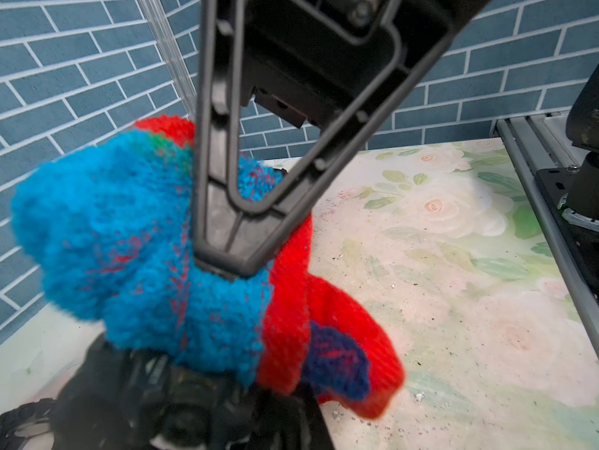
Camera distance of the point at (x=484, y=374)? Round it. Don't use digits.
Twenty centimetres
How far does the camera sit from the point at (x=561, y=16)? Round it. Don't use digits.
Forty-three centimetres
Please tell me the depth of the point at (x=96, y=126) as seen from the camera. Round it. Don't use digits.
Fifty-two centimetres
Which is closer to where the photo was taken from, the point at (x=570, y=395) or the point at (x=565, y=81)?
The point at (x=570, y=395)
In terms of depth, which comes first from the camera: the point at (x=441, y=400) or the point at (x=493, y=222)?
The point at (x=441, y=400)
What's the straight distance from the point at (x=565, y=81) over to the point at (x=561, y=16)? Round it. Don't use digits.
Ten centimetres
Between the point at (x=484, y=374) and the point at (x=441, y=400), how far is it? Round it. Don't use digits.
Four centimetres
